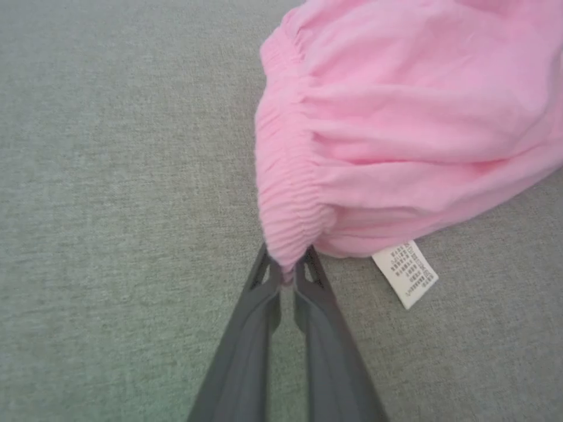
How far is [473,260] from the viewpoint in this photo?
136mm

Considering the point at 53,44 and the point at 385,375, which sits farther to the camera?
the point at 53,44

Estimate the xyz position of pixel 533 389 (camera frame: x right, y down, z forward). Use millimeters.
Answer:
(109, 78, 117)

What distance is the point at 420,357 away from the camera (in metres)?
0.115

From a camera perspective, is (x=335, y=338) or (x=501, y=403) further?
(x=501, y=403)

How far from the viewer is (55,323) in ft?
0.339

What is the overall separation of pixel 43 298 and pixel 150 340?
4.2 centimetres

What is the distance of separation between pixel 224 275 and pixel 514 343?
13.2cm

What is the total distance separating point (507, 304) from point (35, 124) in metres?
0.246

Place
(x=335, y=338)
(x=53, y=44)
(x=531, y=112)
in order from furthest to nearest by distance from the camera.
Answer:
1. (x=53, y=44)
2. (x=531, y=112)
3. (x=335, y=338)

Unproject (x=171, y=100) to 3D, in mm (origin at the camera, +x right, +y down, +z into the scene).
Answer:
(-62, -62, 164)

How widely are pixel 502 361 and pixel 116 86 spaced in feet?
0.785

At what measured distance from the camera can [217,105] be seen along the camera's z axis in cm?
16.5

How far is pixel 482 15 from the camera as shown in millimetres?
128

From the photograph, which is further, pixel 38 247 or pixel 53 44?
pixel 53 44

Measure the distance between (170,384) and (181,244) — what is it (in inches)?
1.95

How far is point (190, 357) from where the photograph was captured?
0.104 metres

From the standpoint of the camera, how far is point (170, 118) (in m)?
0.156

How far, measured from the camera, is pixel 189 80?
6.94 inches

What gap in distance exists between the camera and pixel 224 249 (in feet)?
0.400

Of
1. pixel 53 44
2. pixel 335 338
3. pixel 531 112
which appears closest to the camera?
pixel 335 338

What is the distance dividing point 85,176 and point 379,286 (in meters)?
0.138

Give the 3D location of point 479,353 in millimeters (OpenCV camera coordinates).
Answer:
(84, 61, 119)
